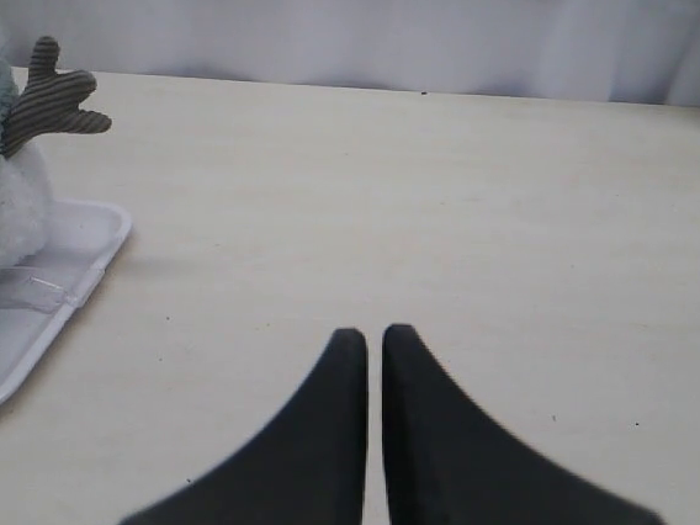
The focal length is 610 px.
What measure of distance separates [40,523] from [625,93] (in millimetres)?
706

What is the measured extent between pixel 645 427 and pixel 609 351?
5.7 cm

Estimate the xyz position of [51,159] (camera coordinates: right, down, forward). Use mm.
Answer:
(-253, -87, 515)

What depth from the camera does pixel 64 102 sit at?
13.33 inches

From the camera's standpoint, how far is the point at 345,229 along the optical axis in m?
0.469

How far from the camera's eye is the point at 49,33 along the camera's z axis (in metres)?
0.647

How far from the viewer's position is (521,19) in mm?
651

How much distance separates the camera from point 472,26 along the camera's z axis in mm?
655

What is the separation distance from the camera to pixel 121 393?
331mm

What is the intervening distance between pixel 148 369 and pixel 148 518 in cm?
30.4

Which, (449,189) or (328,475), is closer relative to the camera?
(328,475)

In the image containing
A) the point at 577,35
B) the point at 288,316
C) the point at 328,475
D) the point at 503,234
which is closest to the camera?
the point at 328,475

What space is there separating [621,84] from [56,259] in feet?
2.053

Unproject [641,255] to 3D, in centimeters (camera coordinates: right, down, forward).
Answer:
(22.6, -0.6, 47.4)

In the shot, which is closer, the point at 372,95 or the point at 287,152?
the point at 287,152

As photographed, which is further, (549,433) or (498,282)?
(498,282)

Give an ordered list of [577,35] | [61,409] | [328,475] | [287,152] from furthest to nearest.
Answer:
[577,35] → [287,152] → [61,409] → [328,475]

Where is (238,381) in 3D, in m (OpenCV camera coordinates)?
(-0.062, 0.066, 0.344)

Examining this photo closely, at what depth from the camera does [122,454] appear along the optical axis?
303 millimetres

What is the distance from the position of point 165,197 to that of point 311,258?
0.448 feet

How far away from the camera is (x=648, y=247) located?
1.589ft

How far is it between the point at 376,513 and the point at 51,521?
0.144m

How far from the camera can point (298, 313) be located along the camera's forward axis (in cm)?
39.1
